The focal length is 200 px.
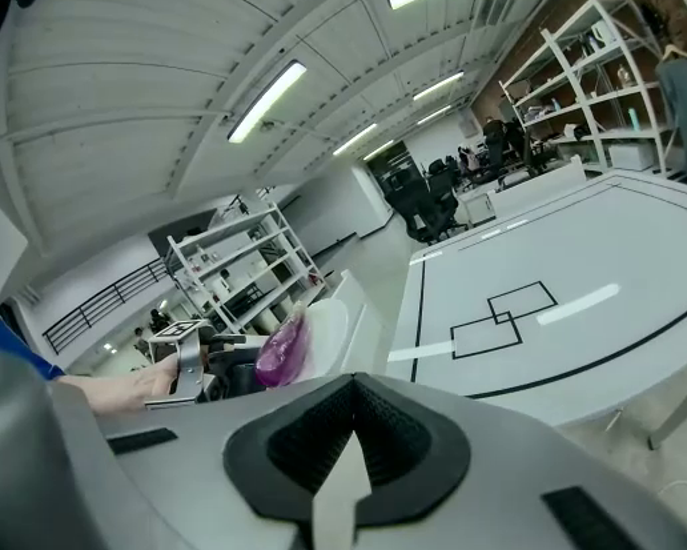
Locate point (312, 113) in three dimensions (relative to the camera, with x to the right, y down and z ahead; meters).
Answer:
(-0.600, -2.918, 3.061)

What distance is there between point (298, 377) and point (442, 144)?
6543 millimetres

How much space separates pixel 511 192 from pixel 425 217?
1614mm

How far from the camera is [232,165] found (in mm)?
3254

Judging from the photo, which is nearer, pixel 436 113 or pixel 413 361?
pixel 413 361

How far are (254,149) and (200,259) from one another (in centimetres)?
230.1

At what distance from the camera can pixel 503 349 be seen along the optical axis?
0.207 m

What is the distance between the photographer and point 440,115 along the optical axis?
14.428ft

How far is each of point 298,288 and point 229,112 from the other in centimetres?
351.2

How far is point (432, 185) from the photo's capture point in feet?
9.328

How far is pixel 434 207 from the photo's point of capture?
1.981 metres

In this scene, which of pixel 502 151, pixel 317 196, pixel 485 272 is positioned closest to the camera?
pixel 485 272

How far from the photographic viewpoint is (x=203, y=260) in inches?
92.63

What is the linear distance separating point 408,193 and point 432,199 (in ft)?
0.865

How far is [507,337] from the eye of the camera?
0.216 metres

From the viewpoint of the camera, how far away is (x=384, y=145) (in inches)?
199.58

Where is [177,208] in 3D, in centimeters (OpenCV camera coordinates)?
(-281.2, -112.4, 278.9)

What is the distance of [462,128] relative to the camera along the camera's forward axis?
434.8 centimetres

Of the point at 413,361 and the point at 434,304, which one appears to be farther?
the point at 434,304

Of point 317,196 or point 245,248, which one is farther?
point 317,196

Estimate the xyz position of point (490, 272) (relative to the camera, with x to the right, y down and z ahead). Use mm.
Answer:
(304, -6, 356)

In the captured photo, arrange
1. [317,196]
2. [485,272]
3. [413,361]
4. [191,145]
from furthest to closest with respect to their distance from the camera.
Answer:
[317,196] → [191,145] → [485,272] → [413,361]

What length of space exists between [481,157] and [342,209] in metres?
4.144
